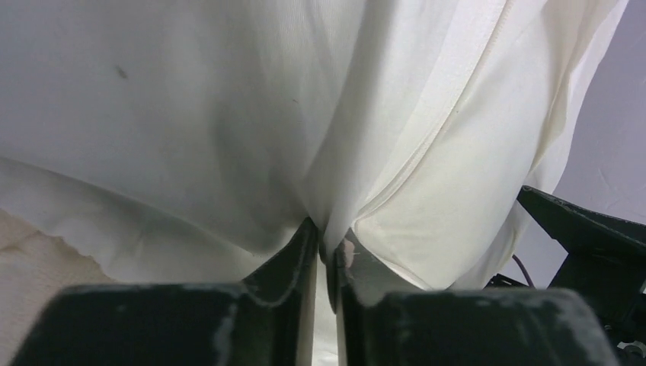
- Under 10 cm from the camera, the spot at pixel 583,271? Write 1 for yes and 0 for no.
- 0
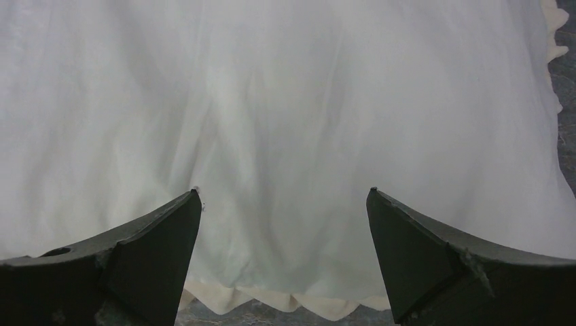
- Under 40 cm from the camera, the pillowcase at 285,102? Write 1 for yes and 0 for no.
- 1
